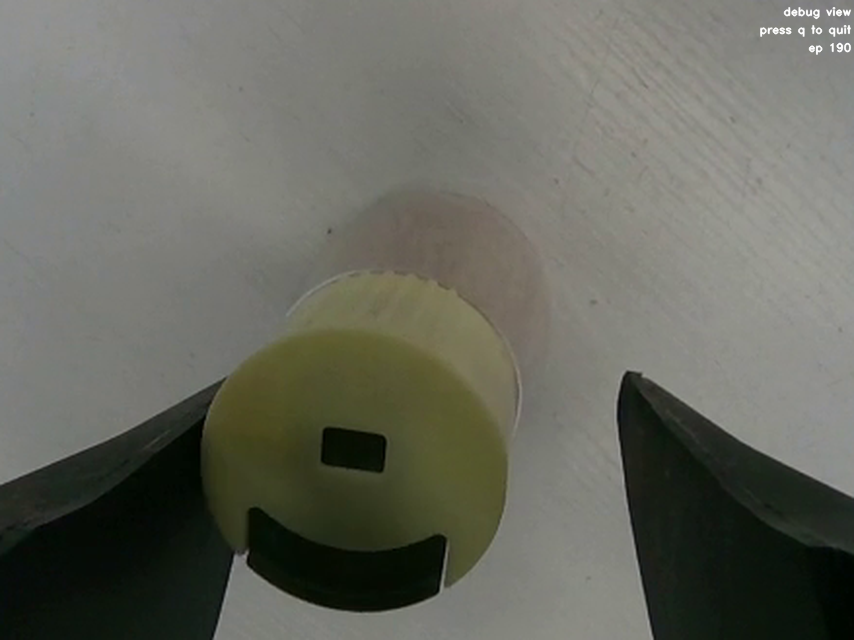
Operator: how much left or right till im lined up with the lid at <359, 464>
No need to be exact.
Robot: 1 cm to the left
